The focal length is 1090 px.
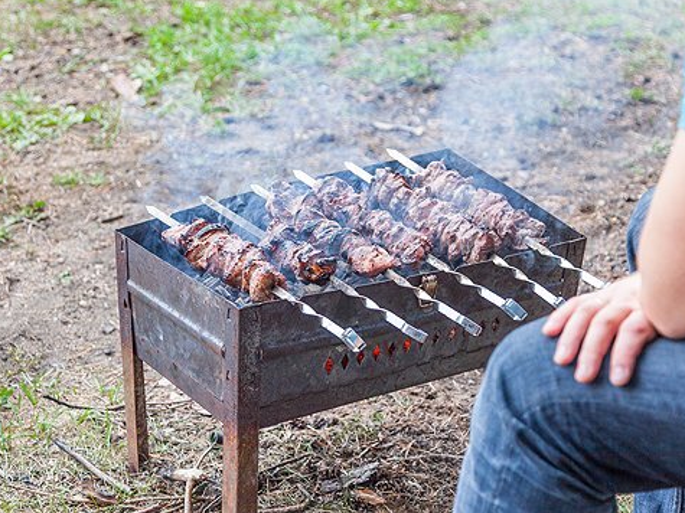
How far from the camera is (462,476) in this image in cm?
227

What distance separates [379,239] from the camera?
3.57 meters

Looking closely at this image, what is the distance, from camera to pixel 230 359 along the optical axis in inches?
123

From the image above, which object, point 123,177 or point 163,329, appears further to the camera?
point 123,177

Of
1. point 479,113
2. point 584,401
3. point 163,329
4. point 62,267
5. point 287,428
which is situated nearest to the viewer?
point 584,401

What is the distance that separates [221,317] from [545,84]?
189 inches

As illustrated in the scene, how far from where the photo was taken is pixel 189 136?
6.61 m

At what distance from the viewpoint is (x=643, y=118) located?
708 cm

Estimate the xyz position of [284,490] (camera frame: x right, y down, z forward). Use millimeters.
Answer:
(-205, 832, 3863)

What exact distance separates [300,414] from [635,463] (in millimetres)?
1477

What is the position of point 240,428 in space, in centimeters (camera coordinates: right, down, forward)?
(-30, 51, 323)

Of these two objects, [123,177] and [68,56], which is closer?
[123,177]

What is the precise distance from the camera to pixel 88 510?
12.2 feet

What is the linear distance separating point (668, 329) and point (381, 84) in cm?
553

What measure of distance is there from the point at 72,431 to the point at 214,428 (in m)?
0.54

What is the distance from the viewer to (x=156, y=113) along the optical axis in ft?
22.5

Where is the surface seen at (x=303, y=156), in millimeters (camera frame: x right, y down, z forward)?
(-229, -589, 6417)

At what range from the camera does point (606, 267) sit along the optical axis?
5459mm

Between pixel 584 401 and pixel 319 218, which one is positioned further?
pixel 319 218

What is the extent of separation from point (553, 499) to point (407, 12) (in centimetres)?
688

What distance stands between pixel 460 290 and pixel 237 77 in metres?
4.25

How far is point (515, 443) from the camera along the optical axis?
205 centimetres

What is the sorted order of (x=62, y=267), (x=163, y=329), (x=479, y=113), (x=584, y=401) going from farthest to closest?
(x=479, y=113) > (x=62, y=267) > (x=163, y=329) > (x=584, y=401)
